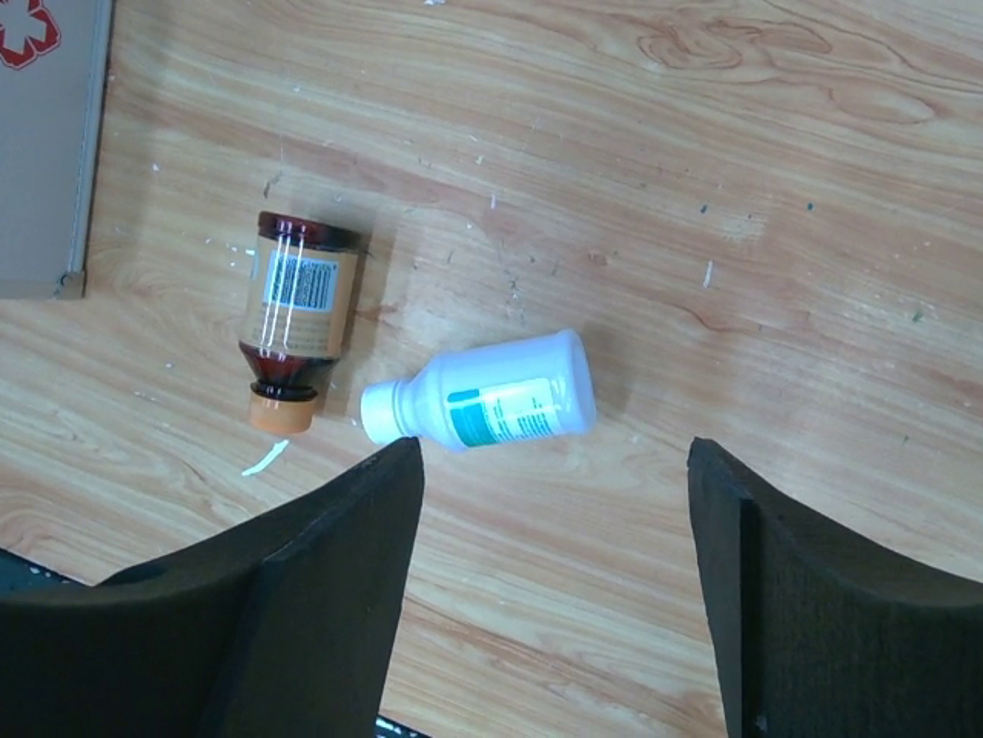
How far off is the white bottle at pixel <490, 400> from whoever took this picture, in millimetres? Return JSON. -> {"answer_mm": 273}
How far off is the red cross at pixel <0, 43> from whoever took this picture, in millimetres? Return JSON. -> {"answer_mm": 287}
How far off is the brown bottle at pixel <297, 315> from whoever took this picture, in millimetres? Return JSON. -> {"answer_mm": 289}
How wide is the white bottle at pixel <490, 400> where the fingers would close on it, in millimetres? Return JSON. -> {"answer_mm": 42}
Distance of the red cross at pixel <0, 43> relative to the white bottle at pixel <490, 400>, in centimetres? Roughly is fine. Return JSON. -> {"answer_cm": 27}
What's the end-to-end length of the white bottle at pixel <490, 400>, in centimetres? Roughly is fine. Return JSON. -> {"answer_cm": 10}
